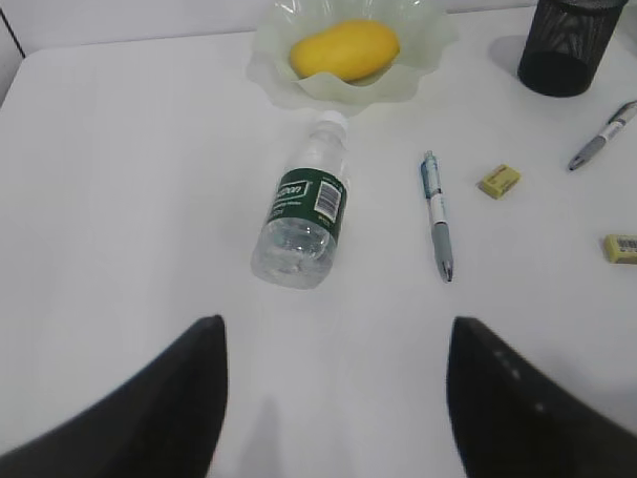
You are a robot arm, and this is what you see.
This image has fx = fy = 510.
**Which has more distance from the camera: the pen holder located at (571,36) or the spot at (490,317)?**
The pen holder located at (571,36).

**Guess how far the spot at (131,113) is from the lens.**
54.3 centimetres.

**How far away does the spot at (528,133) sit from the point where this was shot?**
50.7 centimetres.

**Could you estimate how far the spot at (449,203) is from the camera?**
45.4 centimetres.

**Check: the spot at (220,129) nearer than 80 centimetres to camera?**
Yep.

